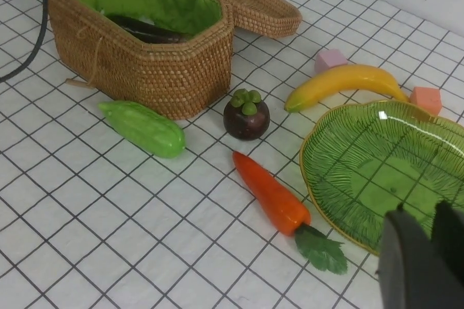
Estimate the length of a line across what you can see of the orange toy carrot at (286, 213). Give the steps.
True span ≈ 19.3 cm
Edge pixels: (232, 158), (345, 272)
Apparent span = √((345 - 232)² + (272 - 158)²) = 161 px
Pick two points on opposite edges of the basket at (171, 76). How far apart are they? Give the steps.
True span ≈ 26.2 cm
Edge pixels: (55, 41), (230, 65)
Apparent span = √((230 - 55)² + (65 - 41)²) = 177 px
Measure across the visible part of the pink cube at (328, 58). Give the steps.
True span ≈ 4.4 cm
Edge pixels: (315, 63), (342, 54)
Apparent span = √((342 - 315)² + (63 - 54)²) = 28 px
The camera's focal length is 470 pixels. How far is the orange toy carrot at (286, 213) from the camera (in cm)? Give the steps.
Depth = focal length × true span / apparent span = 470 × 19.3 / 161 = 56.3 cm
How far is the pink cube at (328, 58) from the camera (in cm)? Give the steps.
Depth = focal length × true span / apparent span = 470 × 4.4 / 28 = 73.9 cm
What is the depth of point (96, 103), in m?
0.672
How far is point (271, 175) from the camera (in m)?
0.603
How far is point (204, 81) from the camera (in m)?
0.635
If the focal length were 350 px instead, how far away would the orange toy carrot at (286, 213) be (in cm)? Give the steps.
Depth = focal length × true span / apparent span = 350 × 19.3 / 161 = 42.0 cm
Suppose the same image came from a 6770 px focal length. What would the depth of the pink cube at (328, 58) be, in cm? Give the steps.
Depth = focal length × true span / apparent span = 6770 × 4.4 / 28 = 1063.9 cm
